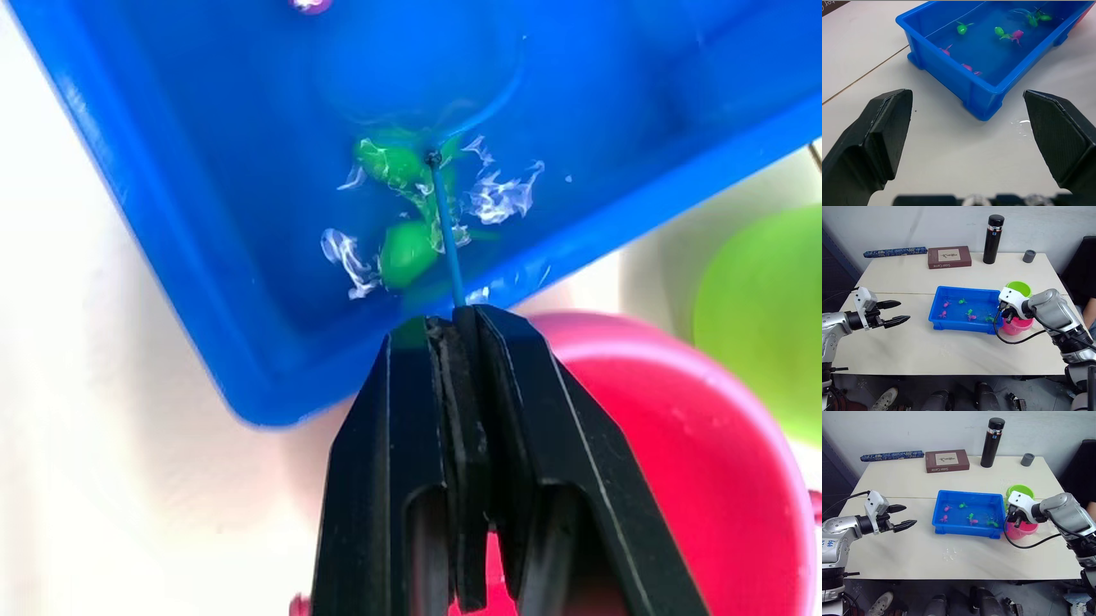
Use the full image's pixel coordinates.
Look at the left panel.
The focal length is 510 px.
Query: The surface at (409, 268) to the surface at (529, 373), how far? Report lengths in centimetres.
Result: 10.2cm
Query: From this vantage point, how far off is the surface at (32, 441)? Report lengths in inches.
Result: 6.6in
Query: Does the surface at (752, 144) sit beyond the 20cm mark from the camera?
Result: No
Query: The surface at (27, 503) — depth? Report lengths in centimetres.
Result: 16.7cm
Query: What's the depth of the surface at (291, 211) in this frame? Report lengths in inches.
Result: 6.7in
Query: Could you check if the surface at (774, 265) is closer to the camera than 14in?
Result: Yes
